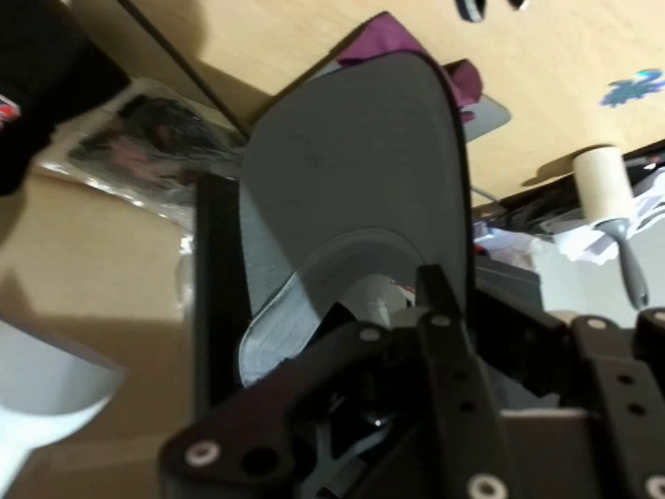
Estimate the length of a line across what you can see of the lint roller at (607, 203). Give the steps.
True size ≈ 22.0 cm
Opposite edges: (594, 149), (632, 305)
Size in pixels = √((632 - 594)² + (305 - 149)²) = 161 px
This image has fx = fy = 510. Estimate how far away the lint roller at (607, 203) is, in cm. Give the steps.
Depth = focal length · true size / size in pixels = 510 · 22.0 / 161 = 69.7 cm
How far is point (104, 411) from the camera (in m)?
0.60
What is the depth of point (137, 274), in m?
0.67
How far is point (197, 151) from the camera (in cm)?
52.6
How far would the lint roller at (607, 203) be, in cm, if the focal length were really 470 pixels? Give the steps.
Depth = focal length · true size / size in pixels = 470 · 22.0 / 161 = 64.2 cm
